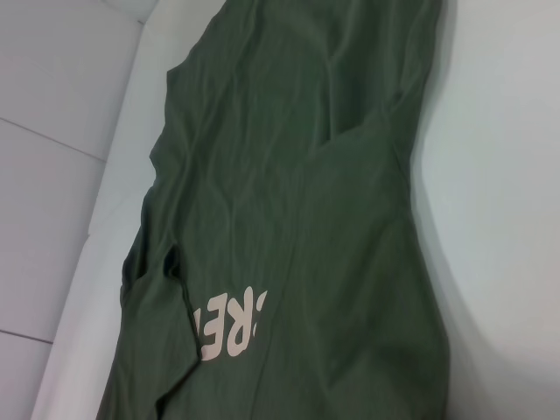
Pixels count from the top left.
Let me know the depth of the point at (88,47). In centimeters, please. 121.6 cm.
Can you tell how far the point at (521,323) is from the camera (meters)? 0.221 m.
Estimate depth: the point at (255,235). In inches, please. 17.1 in.
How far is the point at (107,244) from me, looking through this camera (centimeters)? 87.2 cm.
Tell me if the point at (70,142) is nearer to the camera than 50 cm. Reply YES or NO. NO.
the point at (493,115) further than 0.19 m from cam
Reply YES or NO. YES.
